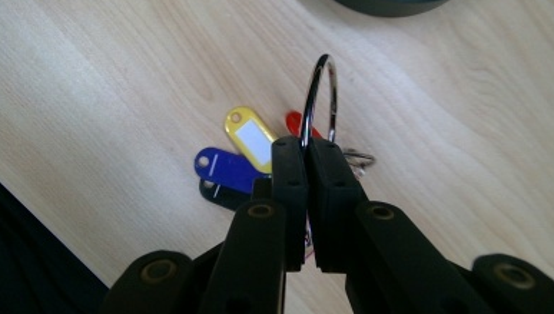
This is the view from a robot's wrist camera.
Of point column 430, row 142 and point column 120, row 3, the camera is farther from point column 430, row 142.
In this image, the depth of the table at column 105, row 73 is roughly 0.191 meters.
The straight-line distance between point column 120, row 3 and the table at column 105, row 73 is 0.043 meters.
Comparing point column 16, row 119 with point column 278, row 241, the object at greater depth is point column 16, row 119.
